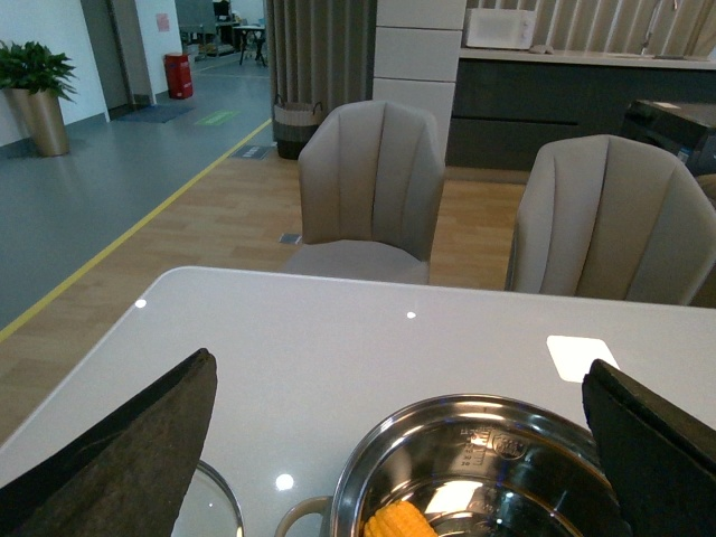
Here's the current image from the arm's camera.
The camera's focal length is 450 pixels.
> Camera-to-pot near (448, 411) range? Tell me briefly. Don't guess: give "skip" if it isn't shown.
The depth of the pot near (448, 411) is 0.367 m.
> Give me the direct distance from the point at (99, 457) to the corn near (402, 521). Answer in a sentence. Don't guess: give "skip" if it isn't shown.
The point at (99, 457) and the corn near (402, 521) are 0.319 m apart.
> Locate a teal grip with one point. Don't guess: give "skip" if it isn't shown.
skip
